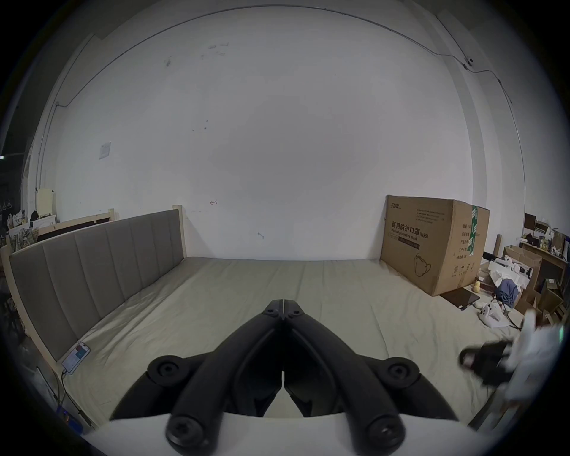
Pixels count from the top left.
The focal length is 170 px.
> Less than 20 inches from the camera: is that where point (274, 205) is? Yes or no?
no
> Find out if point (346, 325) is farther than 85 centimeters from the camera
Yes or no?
no
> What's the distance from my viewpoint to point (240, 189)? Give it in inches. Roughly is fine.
approximately 43 inches
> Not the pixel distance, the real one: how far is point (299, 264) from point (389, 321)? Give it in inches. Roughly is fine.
approximately 26 inches
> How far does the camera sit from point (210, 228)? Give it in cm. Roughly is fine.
approximately 113 centimeters
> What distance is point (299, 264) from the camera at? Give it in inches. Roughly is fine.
approximately 43 inches
